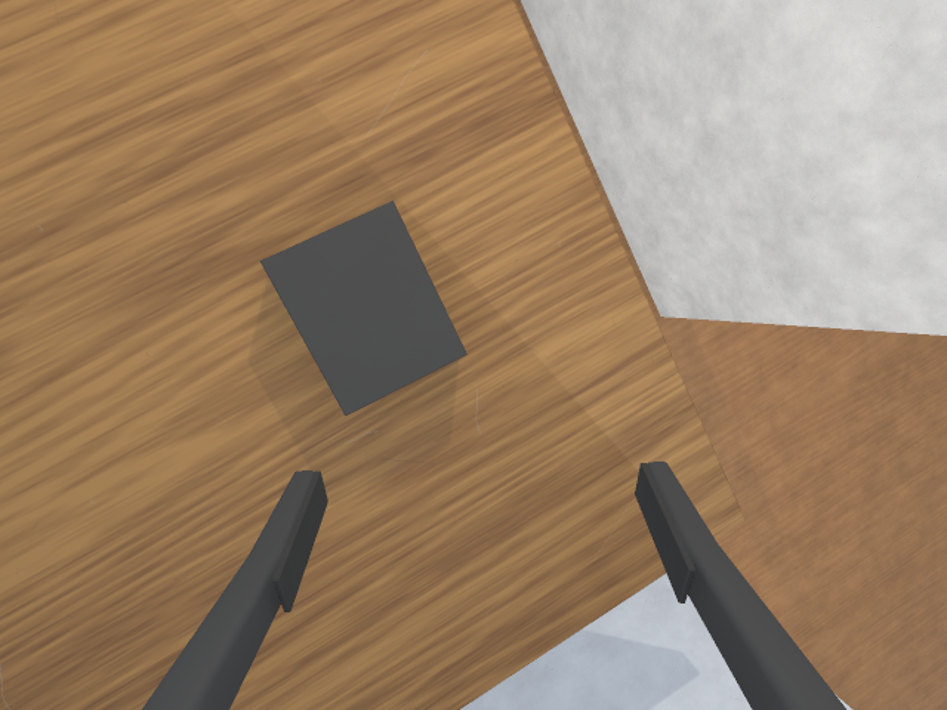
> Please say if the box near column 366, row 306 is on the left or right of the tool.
left
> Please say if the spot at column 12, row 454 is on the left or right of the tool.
left
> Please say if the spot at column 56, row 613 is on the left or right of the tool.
left
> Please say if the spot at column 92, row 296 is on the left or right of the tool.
left
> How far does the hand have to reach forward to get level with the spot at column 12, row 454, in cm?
approx. 13 centimetres
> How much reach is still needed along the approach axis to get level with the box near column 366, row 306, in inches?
approx. 7 inches
